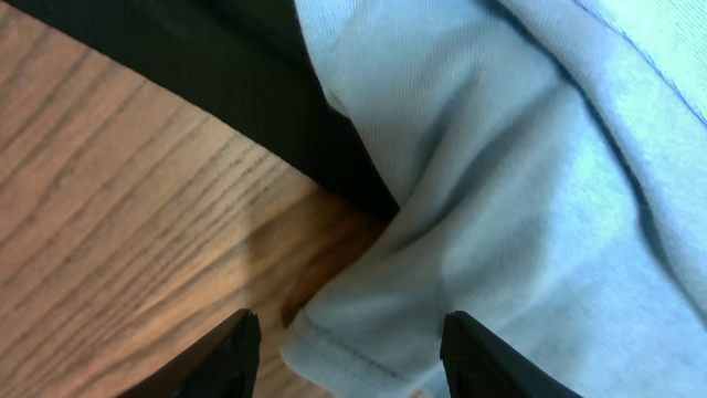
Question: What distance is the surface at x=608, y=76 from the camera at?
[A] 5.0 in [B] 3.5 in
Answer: B

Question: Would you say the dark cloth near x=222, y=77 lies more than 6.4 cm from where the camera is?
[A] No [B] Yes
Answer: B

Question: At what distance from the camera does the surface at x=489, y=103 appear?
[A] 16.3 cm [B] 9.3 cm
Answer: B

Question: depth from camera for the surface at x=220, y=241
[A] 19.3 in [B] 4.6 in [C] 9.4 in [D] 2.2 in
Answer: B

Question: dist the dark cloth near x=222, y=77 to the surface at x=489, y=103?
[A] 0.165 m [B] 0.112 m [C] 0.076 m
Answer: C

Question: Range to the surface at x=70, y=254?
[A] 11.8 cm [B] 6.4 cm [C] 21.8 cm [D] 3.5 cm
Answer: A

